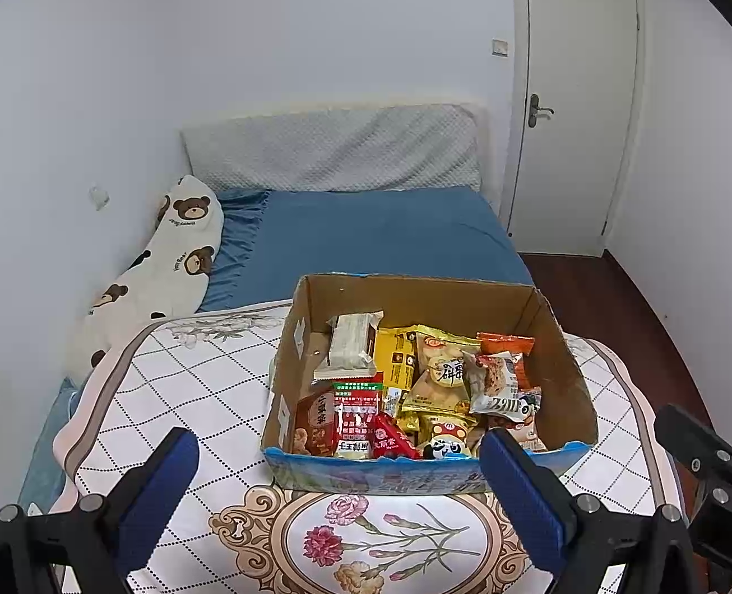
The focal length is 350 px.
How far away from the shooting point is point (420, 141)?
1527 mm

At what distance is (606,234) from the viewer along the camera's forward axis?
1.893 metres

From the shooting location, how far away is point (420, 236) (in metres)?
1.295

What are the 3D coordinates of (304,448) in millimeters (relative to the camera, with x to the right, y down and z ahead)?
(-65, 163, 344)

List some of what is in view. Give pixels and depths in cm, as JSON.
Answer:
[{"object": "open cardboard box", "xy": [568, 363], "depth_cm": 35.8}, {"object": "white quilt", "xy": [223, 583], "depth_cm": 25.0}, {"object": "bear-print pillow", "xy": [166, 263], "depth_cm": 109.9}]

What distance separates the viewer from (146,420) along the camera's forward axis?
35.7 centimetres

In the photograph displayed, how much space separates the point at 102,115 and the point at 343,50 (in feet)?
3.476

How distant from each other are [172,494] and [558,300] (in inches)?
76.65

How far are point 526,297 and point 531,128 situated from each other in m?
1.536

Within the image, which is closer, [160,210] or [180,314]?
[180,314]

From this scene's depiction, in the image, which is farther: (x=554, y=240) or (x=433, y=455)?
(x=554, y=240)

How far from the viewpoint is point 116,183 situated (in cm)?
99.4

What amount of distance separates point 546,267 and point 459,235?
0.947m

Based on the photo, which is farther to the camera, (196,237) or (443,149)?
(443,149)

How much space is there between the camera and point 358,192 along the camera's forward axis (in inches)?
62.38

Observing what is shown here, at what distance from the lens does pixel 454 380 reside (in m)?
0.375

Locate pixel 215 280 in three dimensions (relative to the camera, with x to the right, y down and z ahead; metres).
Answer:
(-0.527, -0.066, 1.141)

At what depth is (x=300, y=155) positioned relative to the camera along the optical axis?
153.4 cm
